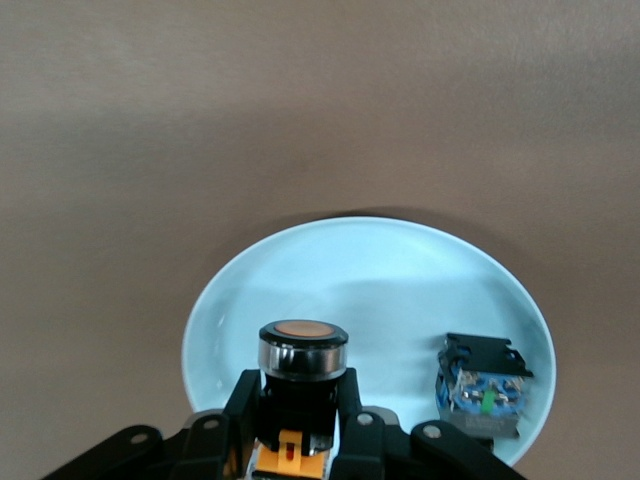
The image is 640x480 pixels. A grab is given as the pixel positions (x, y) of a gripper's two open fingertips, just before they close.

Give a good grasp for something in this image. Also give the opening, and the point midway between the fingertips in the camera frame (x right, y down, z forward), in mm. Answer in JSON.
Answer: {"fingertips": [[422, 419], [464, 310]], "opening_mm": 72, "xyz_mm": [62, 64, 200]}

